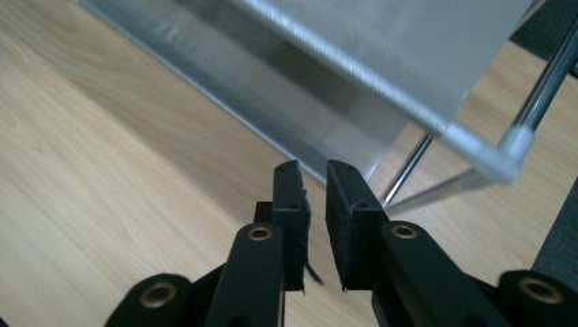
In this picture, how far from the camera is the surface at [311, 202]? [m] 0.314 m
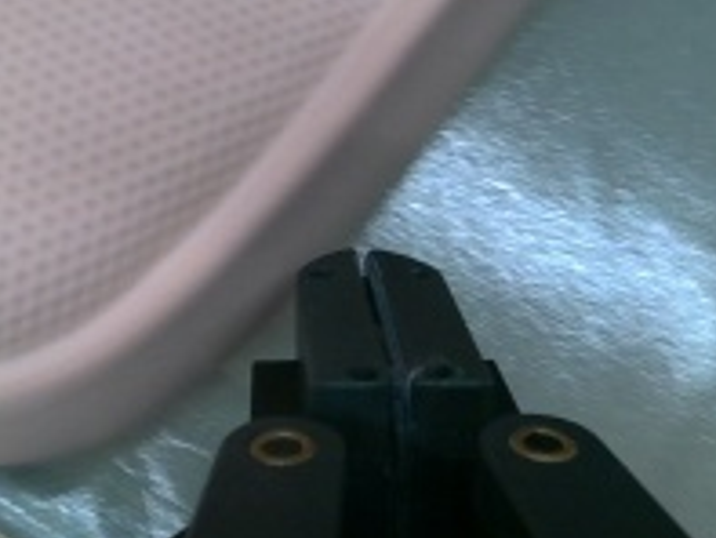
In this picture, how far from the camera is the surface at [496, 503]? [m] 0.068 m
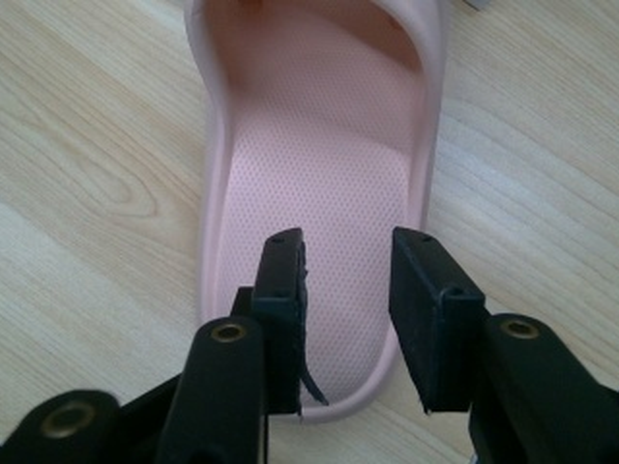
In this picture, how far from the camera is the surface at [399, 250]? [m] 0.095 m
